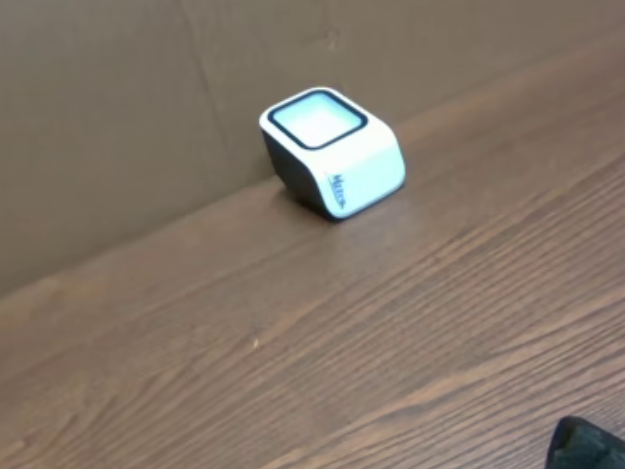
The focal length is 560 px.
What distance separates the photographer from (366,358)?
0.355 m

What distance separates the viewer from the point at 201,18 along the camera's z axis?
56.8 cm

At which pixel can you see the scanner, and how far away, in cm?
(332,153), 50.1 cm

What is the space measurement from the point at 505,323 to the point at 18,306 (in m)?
0.462

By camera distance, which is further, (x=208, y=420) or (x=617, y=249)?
(x=617, y=249)

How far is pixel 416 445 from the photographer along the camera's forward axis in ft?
0.953

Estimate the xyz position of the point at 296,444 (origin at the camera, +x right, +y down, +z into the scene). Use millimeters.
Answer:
(-10, 117, 308)

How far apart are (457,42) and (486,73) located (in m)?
0.060

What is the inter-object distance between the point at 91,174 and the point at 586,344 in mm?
480

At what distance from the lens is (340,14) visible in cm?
62.2

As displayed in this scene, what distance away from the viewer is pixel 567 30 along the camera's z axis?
29.14 inches

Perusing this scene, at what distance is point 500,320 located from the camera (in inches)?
14.03

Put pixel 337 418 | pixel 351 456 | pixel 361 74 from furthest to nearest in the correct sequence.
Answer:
pixel 361 74
pixel 337 418
pixel 351 456

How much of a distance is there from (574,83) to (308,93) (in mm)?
295

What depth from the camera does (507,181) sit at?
501mm

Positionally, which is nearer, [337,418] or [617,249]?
[337,418]

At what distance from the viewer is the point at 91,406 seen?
377mm

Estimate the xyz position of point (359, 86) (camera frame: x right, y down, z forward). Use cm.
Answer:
(5.2, -17.0, 66.0)
